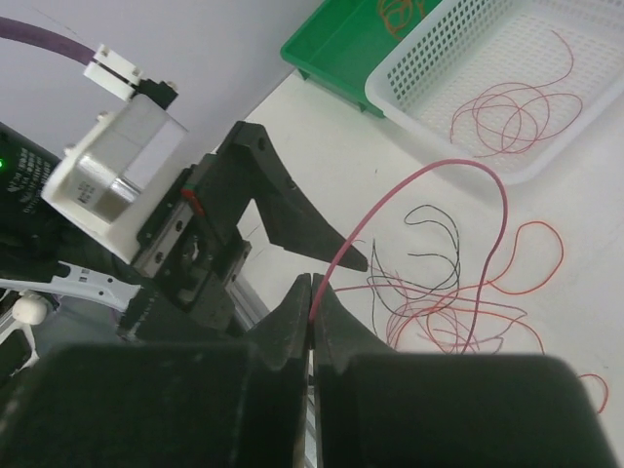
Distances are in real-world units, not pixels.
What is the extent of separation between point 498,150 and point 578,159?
100 mm

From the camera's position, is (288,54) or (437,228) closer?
(437,228)

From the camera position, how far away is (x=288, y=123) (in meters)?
0.706

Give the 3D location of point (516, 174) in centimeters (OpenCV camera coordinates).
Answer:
(22.8, -7.3, 42.4)

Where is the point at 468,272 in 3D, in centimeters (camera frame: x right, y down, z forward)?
(20.6, 4.5, 50.4)

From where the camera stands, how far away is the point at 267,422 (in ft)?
0.160

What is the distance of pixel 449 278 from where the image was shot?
50.9 cm

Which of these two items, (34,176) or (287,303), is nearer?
(287,303)

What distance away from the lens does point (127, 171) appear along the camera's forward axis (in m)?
0.140

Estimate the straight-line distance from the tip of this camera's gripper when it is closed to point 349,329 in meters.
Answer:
0.060

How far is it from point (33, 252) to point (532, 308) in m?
0.506

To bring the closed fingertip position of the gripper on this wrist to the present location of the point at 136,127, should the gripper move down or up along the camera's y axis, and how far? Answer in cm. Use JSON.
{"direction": "up", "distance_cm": 6.0}

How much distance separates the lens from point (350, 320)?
0.314ft

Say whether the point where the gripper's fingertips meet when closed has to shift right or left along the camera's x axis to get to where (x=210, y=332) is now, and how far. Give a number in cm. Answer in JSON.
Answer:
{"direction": "left", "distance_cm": 5.2}

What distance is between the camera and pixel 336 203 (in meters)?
0.610

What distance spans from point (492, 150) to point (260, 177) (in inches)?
17.02

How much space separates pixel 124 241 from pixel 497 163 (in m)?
0.511

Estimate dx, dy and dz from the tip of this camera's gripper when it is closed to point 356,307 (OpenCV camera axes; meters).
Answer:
(0.063, 0.080, 0.391)

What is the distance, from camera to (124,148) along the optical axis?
14.1cm

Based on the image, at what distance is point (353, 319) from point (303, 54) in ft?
2.385

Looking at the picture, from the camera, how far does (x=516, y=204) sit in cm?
51.3

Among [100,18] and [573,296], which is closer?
[573,296]

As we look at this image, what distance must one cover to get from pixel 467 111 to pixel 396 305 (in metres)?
0.316

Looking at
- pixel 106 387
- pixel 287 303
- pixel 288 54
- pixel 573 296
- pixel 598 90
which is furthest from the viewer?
pixel 288 54

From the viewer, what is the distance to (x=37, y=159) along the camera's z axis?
0.192 m

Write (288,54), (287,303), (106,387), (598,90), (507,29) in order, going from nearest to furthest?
(106,387) < (287,303) < (598,90) < (507,29) < (288,54)

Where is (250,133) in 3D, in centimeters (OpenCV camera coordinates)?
(-3.7, -6.2, 22.1)
